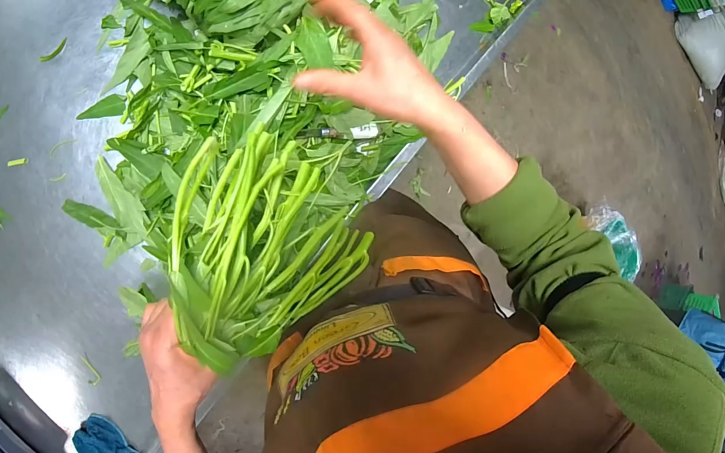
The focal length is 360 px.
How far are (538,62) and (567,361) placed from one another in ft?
5.79

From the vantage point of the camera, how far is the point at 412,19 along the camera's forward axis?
0.55 meters

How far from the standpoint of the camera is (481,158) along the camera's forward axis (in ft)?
0.99

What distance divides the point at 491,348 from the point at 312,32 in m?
0.47

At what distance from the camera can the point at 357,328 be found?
0.26 meters

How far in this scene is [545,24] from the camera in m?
1.47

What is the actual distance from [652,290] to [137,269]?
9.951 feet

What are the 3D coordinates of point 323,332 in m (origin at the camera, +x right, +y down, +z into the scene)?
(-0.032, 0.083, 0.272)

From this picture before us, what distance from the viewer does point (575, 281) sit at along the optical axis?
0.28 meters

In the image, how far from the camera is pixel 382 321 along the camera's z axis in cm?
25.4

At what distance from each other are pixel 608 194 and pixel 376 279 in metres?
1.96

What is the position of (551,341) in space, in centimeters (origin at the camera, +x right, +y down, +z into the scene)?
(11.3, 7.5, 19.1)

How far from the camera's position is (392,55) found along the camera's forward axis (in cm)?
26.8

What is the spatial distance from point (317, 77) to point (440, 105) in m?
0.11

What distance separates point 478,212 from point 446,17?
1.484 feet

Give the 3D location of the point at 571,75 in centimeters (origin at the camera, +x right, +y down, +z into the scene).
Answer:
(111.3, -79.6, 155.9)

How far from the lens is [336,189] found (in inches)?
21.65

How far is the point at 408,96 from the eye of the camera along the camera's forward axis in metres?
0.27
